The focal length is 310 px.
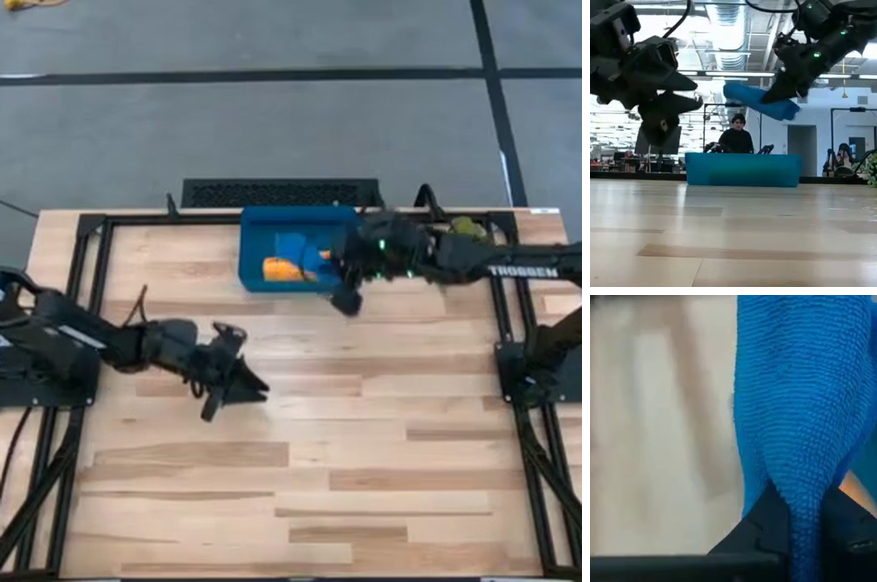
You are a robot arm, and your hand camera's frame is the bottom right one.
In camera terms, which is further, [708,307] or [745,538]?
[708,307]

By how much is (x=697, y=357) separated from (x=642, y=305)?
0.141 metres

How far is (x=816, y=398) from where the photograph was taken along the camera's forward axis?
0.292 ft

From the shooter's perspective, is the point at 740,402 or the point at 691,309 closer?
the point at 740,402

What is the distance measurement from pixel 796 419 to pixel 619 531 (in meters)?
0.223

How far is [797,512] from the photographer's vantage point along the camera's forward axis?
8.2 cm

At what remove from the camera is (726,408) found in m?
0.327

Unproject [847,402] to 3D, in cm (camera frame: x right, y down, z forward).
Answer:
(3.6, -1.1, 9.3)

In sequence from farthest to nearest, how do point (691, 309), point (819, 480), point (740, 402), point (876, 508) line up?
point (691, 309) > point (876, 508) > point (740, 402) > point (819, 480)

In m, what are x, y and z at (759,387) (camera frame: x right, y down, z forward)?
(0.009, -0.017, 0.099)

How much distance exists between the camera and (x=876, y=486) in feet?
0.846

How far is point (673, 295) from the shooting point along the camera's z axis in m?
0.453

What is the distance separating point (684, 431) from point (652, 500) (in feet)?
0.247

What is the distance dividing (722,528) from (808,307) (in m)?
0.203

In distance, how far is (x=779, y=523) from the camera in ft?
0.231

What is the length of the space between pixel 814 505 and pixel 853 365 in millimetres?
46

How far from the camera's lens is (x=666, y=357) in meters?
0.378

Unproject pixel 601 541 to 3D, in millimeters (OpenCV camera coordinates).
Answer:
(-106, 84, 258)

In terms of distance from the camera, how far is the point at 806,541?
80 millimetres

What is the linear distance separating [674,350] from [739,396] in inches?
11.88

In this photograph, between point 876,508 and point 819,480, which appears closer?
point 819,480

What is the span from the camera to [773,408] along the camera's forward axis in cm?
9.3

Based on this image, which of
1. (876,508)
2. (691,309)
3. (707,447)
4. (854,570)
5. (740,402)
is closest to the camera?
(854,570)
